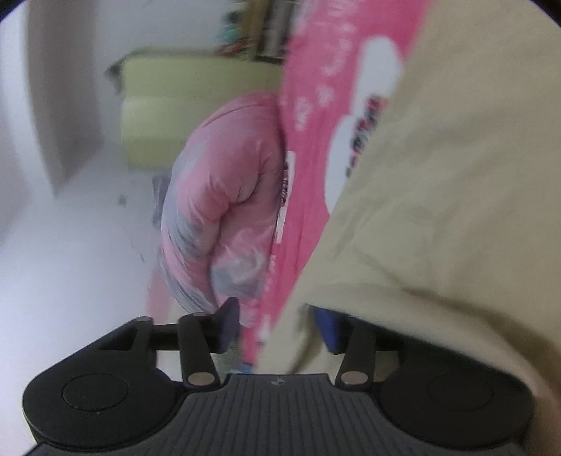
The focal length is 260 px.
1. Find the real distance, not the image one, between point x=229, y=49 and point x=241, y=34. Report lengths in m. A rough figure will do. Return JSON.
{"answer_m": 0.18}
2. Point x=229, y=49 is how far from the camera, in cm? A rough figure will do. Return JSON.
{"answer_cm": 158}
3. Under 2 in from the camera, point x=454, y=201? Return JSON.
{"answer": false}
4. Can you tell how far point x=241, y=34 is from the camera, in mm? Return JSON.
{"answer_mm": 1440}
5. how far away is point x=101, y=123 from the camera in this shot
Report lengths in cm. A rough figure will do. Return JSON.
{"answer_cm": 214}
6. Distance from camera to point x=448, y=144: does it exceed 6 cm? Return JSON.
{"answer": true}
